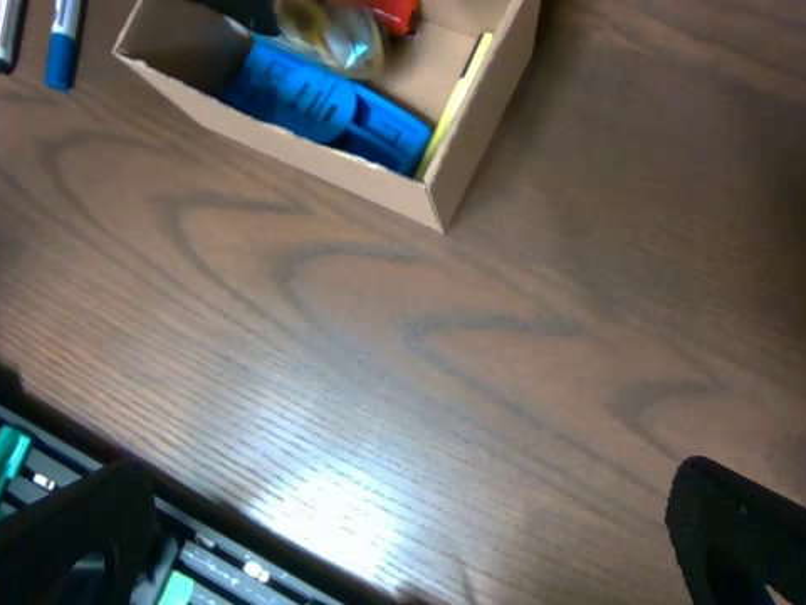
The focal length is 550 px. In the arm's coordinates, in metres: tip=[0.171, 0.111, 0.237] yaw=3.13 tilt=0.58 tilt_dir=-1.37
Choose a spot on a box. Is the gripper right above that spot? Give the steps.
Box: at (182, 47)
Spot straight below the gripper: (465, 410)
Offset right in the image ≈ -0.168 m
Offset up in the image ≈ 0.220 m
Image right, in the arm's axes = (cos(yaw), sin(yaw)) = (cos(3.13), sin(3.13)) = (-1.000, 0.012)
Image up, in the arm's axes = (-sin(yaw), cos(yaw)) = (-0.012, -1.000)
Move = offset right × image right + offset up × image up = -0.168 × (-1.000, 0.012) + 0.220 × (-0.012, -1.000) = (0.165, -0.222) m
Goal = tip + move = (0.171, 0.111) + (0.165, -0.222) = (0.336, -0.111) m
Length of the move = √(0.165² + (-0.222)²) = 0.277 m
Lined up (within 0.02 m)? 0.277 ≥ 0.02, so no
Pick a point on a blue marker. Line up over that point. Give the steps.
Blue marker: at (62, 83)
Spot straight below the gripper: (465, 410)
Offset right in the image ≈ -0.290 m
Offset up in the image ≈ 0.233 m
Image right, in the arm's axes = (cos(yaw), sin(yaw)) = (cos(3.13), sin(3.13)) = (-1.000, 0.012)
Image up, in the arm's axes = (-sin(yaw), cos(yaw)) = (-0.012, -1.000)
Move = offset right × image right + offset up × image up = -0.290 × (-1.000, 0.012) + 0.233 × (-0.012, -1.000) = (0.287, -0.236) m
Goal = tip + move = (0.171, 0.111) + (0.287, -0.236) = (0.458, -0.125) m
Length of the move = √(0.287² + (-0.236)²) = 0.372 m
Already lined up (within 0.02 m)? 0.372 ≥ 0.02, so no
